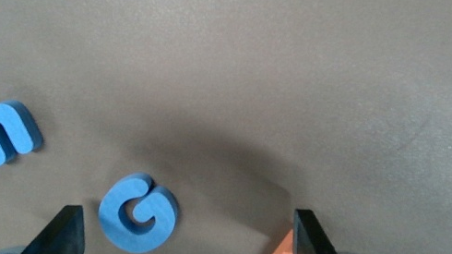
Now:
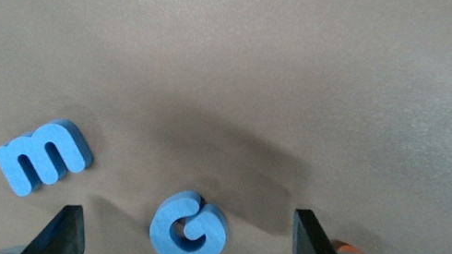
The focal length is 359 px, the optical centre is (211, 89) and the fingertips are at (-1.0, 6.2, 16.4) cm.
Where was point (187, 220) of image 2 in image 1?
[136, 201]
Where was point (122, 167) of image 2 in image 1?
[74, 150]
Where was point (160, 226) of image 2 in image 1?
[109, 208]
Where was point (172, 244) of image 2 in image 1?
[121, 226]
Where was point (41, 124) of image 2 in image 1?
out of view
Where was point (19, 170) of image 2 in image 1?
out of view
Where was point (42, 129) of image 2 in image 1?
out of view
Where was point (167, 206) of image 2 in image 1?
[117, 187]
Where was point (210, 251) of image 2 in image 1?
[159, 234]
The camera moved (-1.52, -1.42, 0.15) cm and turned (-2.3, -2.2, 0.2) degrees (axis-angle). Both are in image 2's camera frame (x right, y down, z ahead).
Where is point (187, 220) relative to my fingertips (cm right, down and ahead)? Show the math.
Match in image 1: (136, 201)
Lens distortion: small
Without the rotation = (136, 201) rotated by (2.3, 2.2, -0.2) degrees = (151, 185)
Shift in x = 151 − 187 = -36 px
Pixels from centre = 151 − 211 = -60 px
Depth = (focal length × move right − pixels from centre × move ahead) ÷ shift = (359 × (-1.52) − (-60) × 0.15) ÷ (-36) = (-545.68 − (-9)) ÷ (-36) = -536.68 ÷ (-36) = 14.9 cm
Right of the camera = (x − centre x) × depth ÷ focal length = (187 − 211) × 14.9 ÷ 359 = -1.0 cm
Down from the camera = (y − centre y) × depth ÷ focal length = (220 − 89) × 14.9 ÷ 359 = 5.4 cm
From the fingertips = (right, down, depth) − fingertips = (-1.0, 5.4, 14.9) − (-1.0, 6.2, 16.4) = (0.0, -0.8, -1.5) cm
If I closed now, would that point be between the fingertips? yes
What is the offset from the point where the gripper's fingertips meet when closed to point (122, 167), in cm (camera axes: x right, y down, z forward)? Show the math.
Match in image 1: (74, 150)
Lens distortion: small
Without the rotation = (74, 150) rotated by (2.3, 2.2, -0.2) degrees = (91, 135)
Shift in y = 135 − 167 = -32 px
Pixels from centre = 135 − 89 = 46 px
Depth = (focal length × move down − pixels from centre × move ahead) ÷ shift = (359 × (-1.42) − 46 × 0.15) ÷ (-32) = (-509.78 − 6.9) ÷ (-32) = -516.68 ÷ (-32) = 16.1 cm
Right of the camera = (x − centre x) × depth ÷ focal length = (122 − 211) × 16.1 ÷ 359 = -4.0 cm
Down from the camera = (y − centre y) × depth ÷ focal length = (167 − 89) × 16.1 ÷ 359 = 3.5 cm
From the fingertips = (right, down, depth) − fingertips = (-4.0, 3.5, 16.1) − (-1.0, 6.2, 16.4) = (-3.0, -2.7, -0.3) cm
If I closed now, would that point be between the fingertips? no
